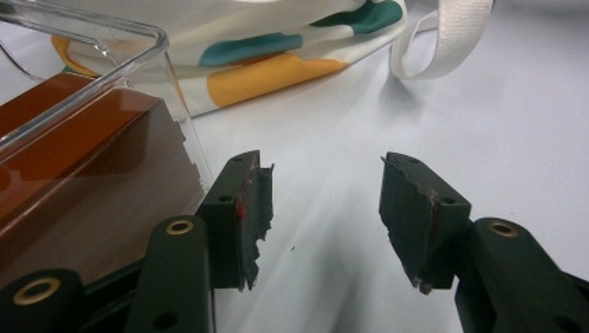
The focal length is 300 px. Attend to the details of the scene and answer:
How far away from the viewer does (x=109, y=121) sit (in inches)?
3.53

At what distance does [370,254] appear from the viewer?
0.406 feet

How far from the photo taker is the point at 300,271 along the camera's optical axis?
0.12 m

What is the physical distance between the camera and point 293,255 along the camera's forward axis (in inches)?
4.90

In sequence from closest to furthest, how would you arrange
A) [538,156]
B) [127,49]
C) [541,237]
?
[127,49]
[541,237]
[538,156]

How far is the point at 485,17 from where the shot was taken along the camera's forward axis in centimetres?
14.1

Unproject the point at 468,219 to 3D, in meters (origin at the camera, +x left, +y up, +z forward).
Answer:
(-0.041, -0.012, 0.070)

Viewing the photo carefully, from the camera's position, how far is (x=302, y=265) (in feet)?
0.40

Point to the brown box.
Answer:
(84, 160)

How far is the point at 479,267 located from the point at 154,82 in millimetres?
98

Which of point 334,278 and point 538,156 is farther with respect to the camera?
point 538,156

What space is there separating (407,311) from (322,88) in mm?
141

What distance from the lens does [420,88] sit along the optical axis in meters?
0.20

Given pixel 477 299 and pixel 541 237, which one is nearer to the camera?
pixel 477 299

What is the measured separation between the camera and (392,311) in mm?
109

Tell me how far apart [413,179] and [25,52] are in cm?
32.4

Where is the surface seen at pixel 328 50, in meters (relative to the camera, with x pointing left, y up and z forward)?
(-0.023, 0.079, 0.203)

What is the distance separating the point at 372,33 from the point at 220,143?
144 millimetres
